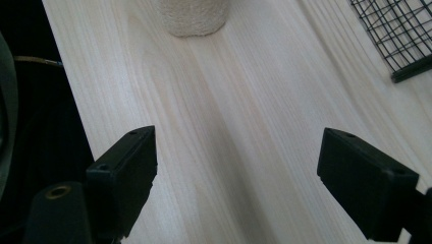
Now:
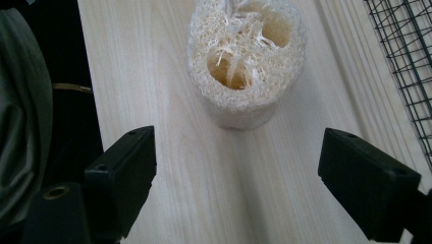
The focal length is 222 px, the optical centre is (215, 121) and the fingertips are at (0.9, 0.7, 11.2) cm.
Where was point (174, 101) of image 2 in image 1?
[132, 20]
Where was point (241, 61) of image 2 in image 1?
out of view
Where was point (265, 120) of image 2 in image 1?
[220, 21]
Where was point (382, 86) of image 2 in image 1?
out of view
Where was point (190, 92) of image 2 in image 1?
[145, 9]
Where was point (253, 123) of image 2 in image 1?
[209, 25]
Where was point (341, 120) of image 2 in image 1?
[291, 15]
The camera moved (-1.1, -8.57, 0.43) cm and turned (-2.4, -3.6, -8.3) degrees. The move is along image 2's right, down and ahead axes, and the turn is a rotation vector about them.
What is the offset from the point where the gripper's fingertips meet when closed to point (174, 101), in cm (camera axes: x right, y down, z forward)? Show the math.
Same point in image 1: (132, 20)
Lens distortion: small
Without the rotation = (132, 20) rotated by (2.4, 3.6, 8.3) degrees = (162, 1)
Parallax in y = 1 − 101 = -100 px
Pixels from centre = 1 − 121 = -120 px
Depth = (focal length × move down − pixels from centre × move ahead) ÷ parallax = (222 × (-8.57) − (-120) × 0.43) ÷ (-100) = (-1902.54 − (-51.6)) ÷ (-100) = -1850.94 ÷ (-100) = 18.5 cm
Right of the camera = (x − centre x) × depth ÷ focal length = (174 − 215) × 18.5 ÷ 222 = -3.4 cm
Down from the camera = (y − centre y) × depth ÷ focal length = (101 − 121) × 18.5 ÷ 222 = -1.7 cm
From the fingertips = (right, down, depth) − fingertips = (-3.4, -1.7, 18.5) − (0.9, 0.7, 11.2) = (-4.3, -2.4, 7.3) cm
Would the fingertips close on that exact spot? no
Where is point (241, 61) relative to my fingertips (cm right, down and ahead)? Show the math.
Same point in image 1: out of view, so can't triangulate
Depth ≈ 10.8 cm
Right of the camera = (x − centre x) × depth ÷ focal length = (241 − 215) × 10.8 ÷ 222 = 1.3 cm
Down from the camera = (y − centre y) × depth ÷ focal length = (61 − 121) × 10.8 ÷ 222 = -2.9 cm
From the fingertips = (right, down, depth) − fingertips = (1.3, -2.9, 10.8) − (0.9, 0.7, 11.2) = (0.4, -3.6, -0.4) cm
Would the fingertips close on that exact spot? no
